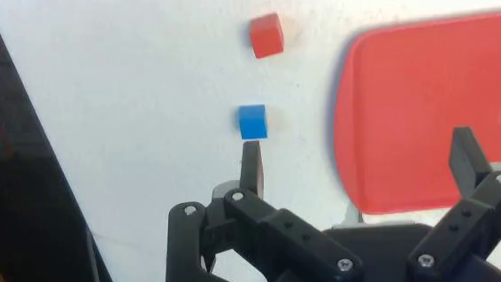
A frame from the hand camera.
**Would someone who claims the red tray seen at [482, 73] lies left of the image centre be mistaken?**
Yes

**Suppose the image were accidentally flipped left-to-right. On which side of centre would the red tray seen at [482, 73] then be, left or right?**
Left

